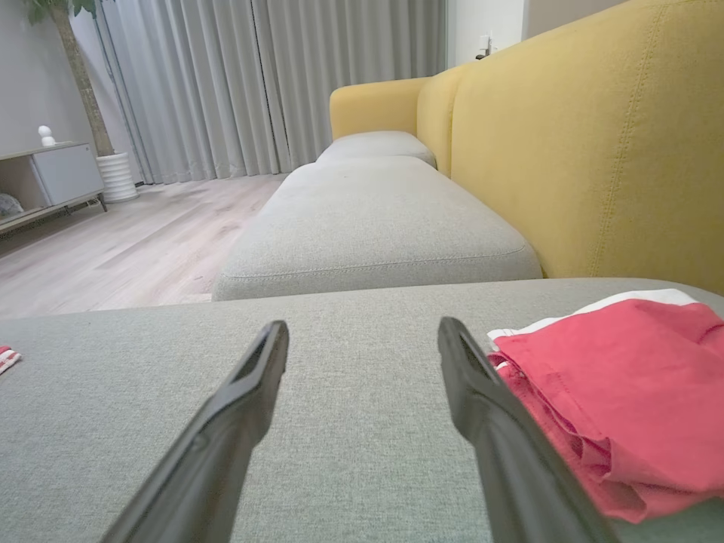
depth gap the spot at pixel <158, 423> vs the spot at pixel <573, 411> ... 46 mm
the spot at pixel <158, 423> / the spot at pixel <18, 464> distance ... 86 mm
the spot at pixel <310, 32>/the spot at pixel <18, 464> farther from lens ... The spot at pixel <310, 32>
